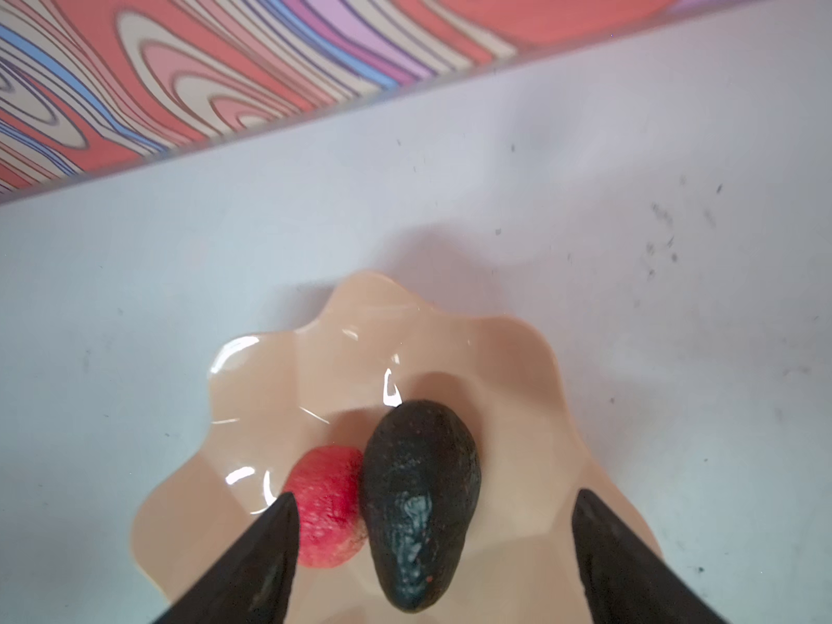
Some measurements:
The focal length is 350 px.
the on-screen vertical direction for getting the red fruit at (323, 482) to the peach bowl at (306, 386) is up
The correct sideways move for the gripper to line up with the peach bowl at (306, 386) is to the left.
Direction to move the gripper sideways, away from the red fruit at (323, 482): right.
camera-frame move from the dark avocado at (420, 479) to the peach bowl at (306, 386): 77 mm left, 27 mm up and 67 mm forward
